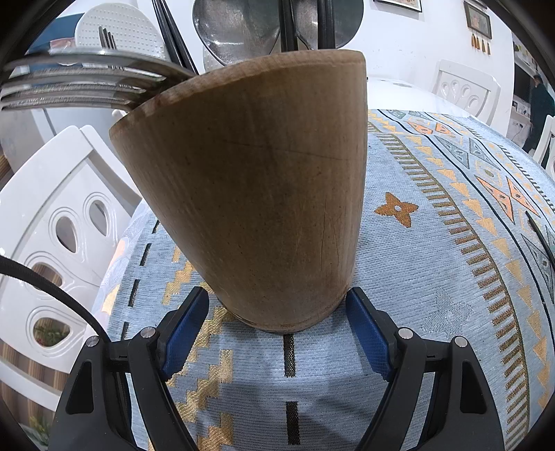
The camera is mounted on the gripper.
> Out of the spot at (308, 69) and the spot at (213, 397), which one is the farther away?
spot at (213, 397)
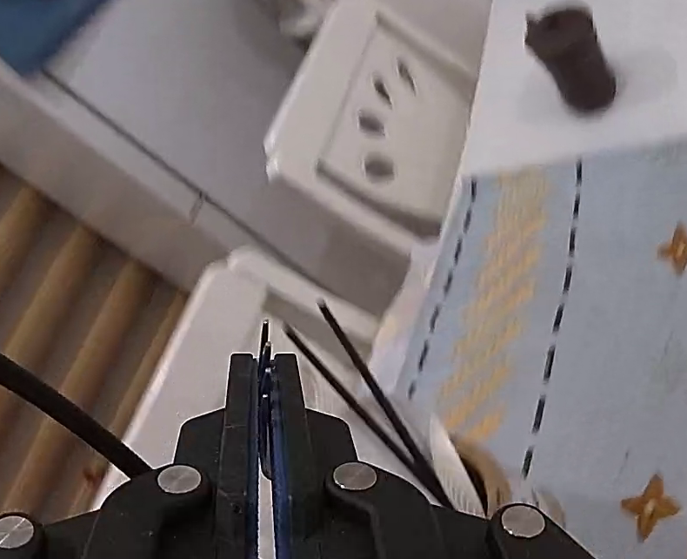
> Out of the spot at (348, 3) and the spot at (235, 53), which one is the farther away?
spot at (235, 53)
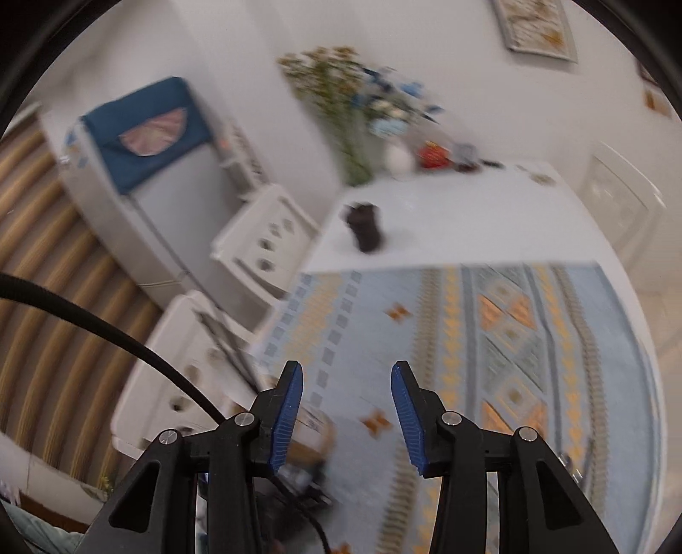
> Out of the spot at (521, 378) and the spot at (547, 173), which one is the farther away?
spot at (547, 173)
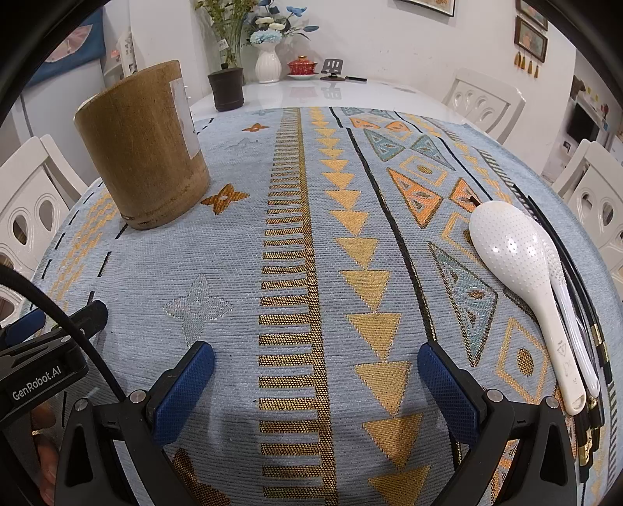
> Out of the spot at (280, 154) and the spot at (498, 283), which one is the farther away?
spot at (280, 154)
